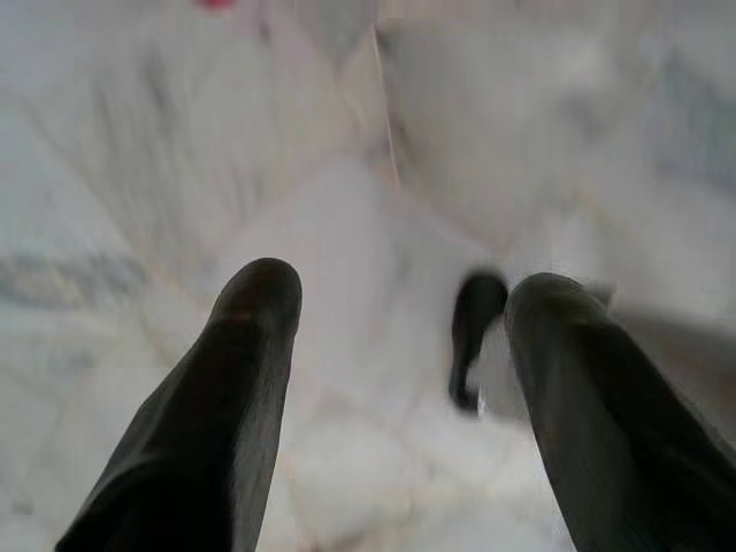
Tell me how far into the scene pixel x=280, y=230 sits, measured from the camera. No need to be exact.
Somewhere near 65 centimeters.
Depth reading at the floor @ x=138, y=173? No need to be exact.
About 66 centimeters.
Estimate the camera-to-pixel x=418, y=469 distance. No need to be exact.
Roughly 65 centimeters.
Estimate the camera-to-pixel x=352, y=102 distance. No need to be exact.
It's 63 centimeters away.
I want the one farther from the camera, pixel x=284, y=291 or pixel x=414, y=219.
Farther: pixel x=414, y=219
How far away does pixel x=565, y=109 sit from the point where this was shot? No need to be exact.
Roughly 62 centimeters from the viewpoint.
